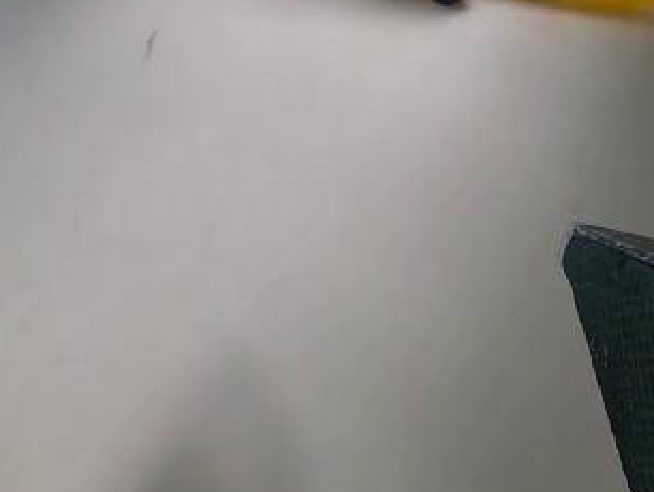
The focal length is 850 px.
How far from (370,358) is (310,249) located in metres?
0.026

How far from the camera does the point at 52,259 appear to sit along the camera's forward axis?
15.5cm

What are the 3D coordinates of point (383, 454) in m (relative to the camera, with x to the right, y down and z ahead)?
(0.009, 0.034, 0.145)

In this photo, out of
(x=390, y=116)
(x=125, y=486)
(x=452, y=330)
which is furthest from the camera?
(x=390, y=116)

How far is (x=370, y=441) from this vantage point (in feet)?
0.481

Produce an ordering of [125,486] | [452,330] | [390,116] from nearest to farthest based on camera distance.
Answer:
1. [125,486]
2. [452,330]
3. [390,116]

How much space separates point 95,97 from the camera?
0.614ft

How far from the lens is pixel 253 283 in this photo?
0.532 ft

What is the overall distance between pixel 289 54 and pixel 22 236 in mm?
87

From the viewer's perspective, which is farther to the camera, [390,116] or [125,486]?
[390,116]

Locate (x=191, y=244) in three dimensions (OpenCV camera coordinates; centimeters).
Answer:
(-2.7, 0.0, 16.5)

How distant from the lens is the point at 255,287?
0.161m

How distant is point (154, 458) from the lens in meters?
0.135

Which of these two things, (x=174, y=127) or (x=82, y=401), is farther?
(x=174, y=127)

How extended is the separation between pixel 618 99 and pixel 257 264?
0.375 feet

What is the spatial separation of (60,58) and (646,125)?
0.476ft

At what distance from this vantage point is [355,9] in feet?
0.753

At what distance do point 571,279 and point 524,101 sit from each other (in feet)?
0.396

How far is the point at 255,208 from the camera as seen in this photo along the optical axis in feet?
0.573

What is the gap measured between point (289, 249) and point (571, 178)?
73 mm

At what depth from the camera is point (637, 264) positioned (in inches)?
3.62

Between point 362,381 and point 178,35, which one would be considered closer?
point 362,381

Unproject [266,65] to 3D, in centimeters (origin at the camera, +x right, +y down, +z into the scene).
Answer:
(-1.5, -4.4, 20.6)
